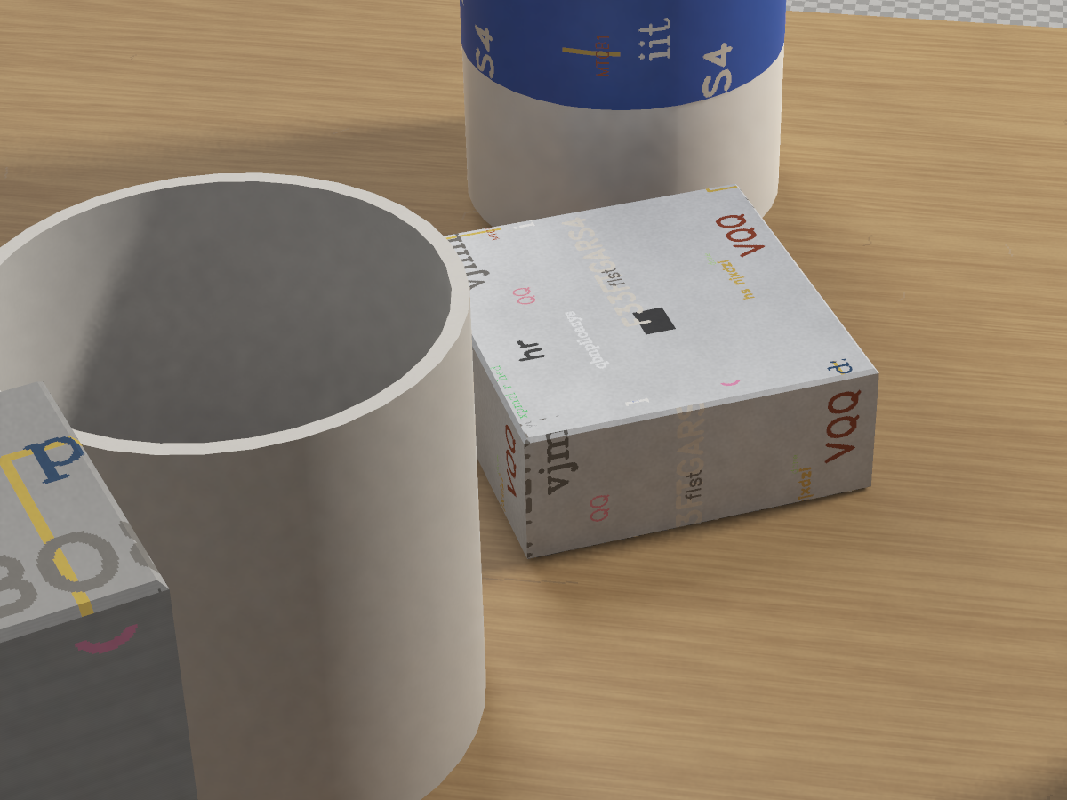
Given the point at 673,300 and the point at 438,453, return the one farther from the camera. The point at 673,300
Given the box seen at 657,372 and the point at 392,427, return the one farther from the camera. The box seen at 657,372
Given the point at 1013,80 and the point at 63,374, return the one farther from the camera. The point at 1013,80
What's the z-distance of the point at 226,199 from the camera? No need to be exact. 18 inches
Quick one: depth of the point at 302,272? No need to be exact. 18 inches
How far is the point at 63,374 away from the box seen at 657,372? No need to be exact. 5 inches
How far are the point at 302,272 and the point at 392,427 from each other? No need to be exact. 3 inches
